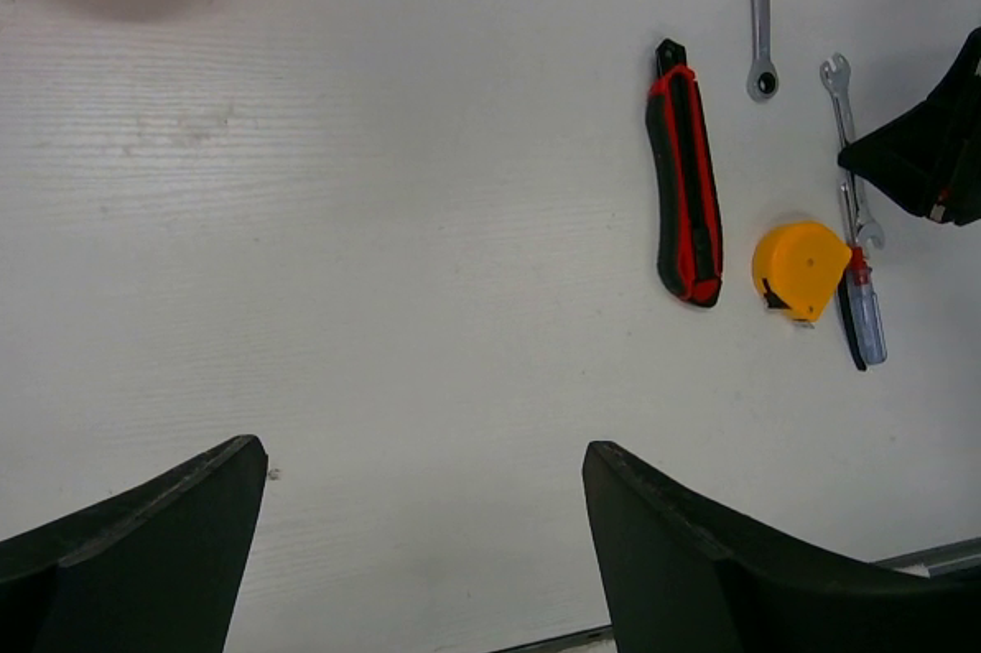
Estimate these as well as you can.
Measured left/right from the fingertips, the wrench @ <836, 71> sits 25.9cm to the right.
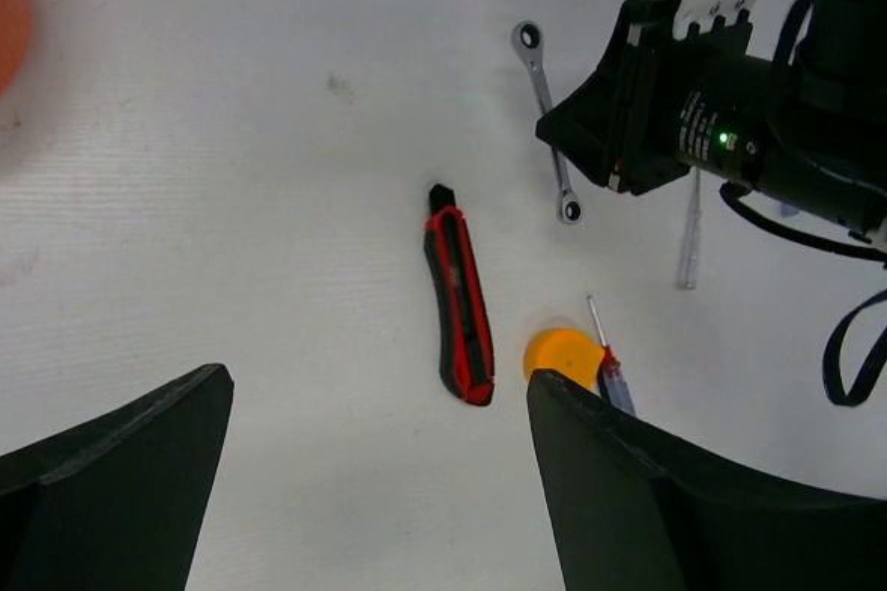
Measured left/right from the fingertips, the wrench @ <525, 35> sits 9.8cm to the right.
